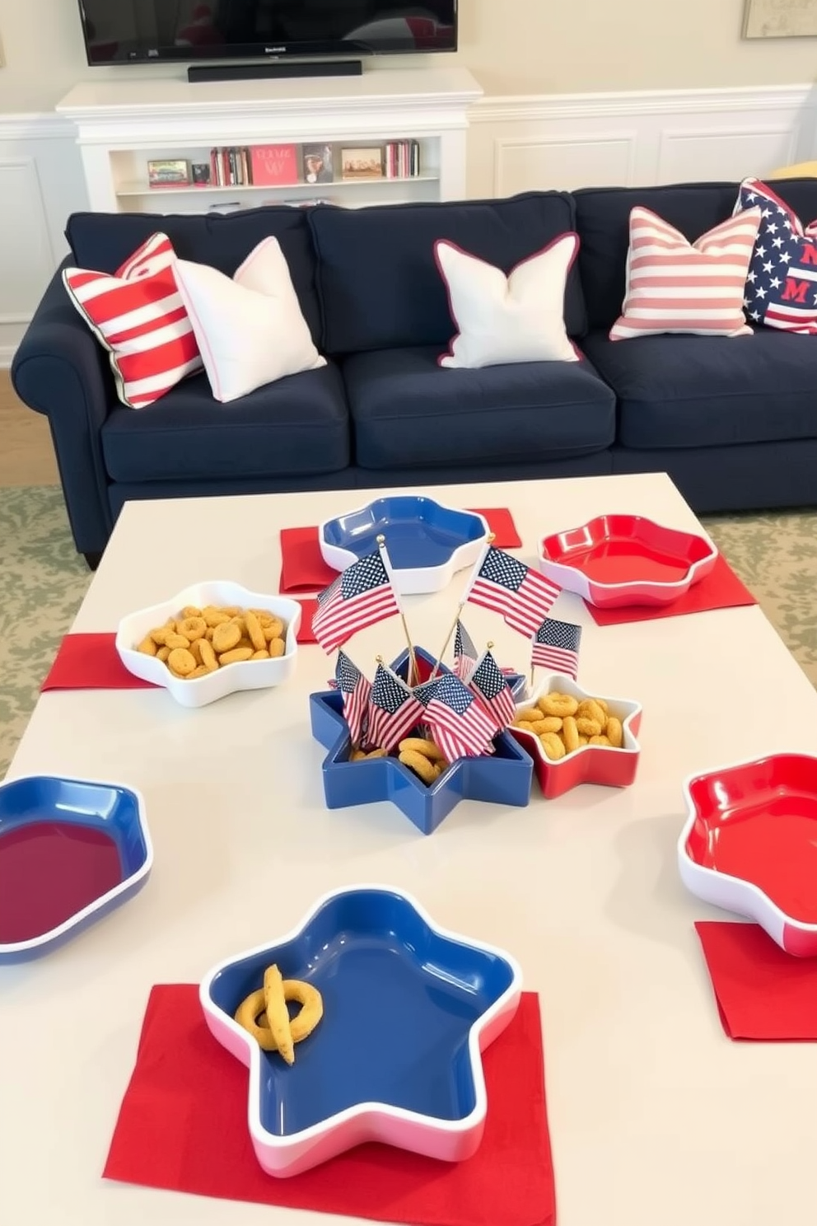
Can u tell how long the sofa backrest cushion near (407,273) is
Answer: ~0.68 m
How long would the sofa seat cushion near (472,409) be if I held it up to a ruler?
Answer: ~0.65 m
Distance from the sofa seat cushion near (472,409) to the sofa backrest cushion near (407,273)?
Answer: ~0.52 m
